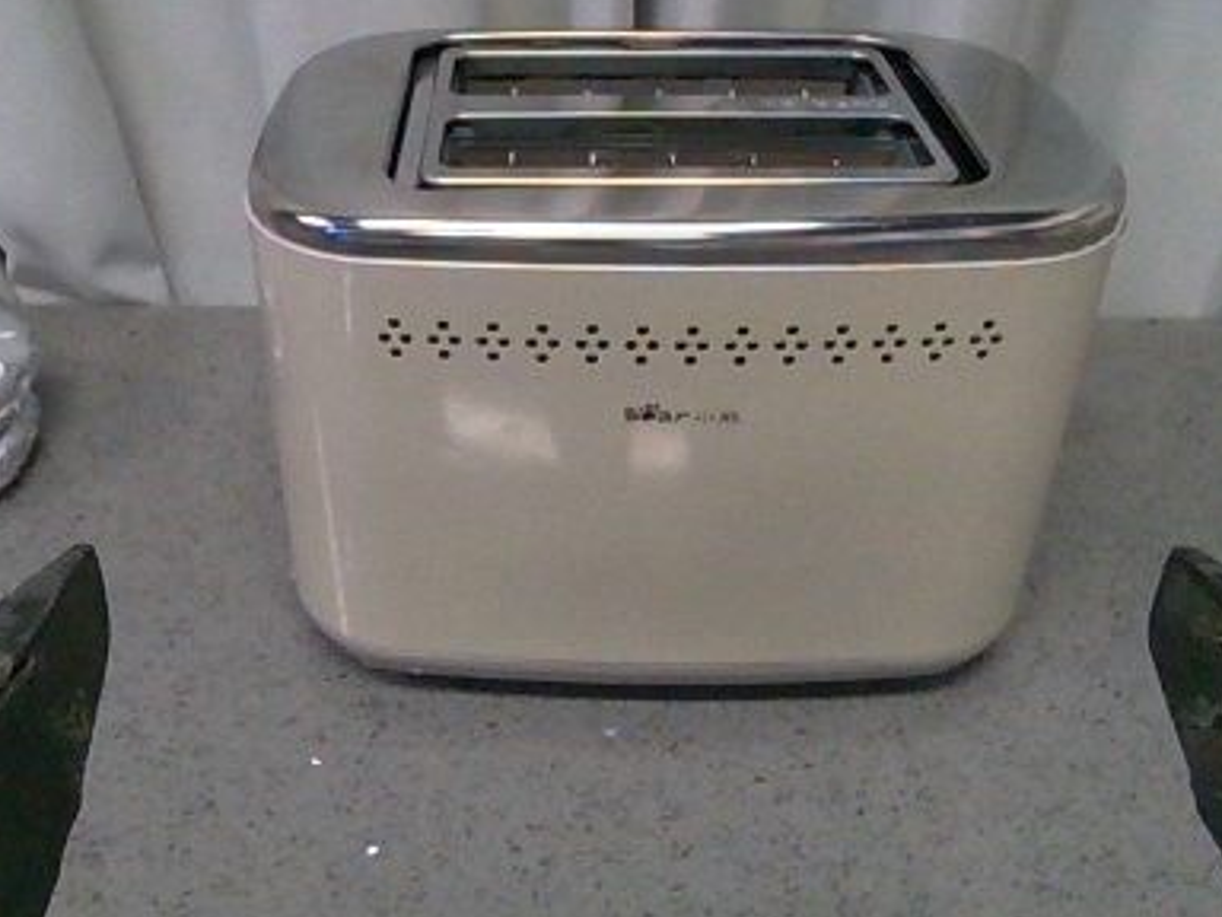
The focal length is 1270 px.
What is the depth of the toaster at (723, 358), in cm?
35.8
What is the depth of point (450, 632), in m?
0.402
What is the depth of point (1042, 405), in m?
0.357
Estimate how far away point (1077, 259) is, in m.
0.334
